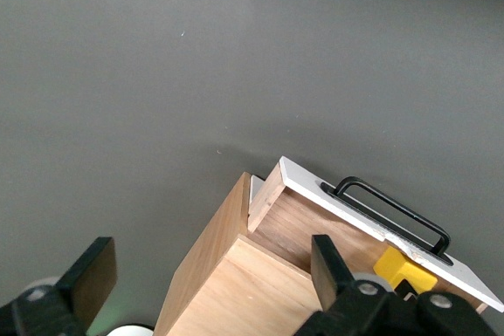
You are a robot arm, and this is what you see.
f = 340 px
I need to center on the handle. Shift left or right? right
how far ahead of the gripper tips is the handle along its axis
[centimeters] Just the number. 25.8
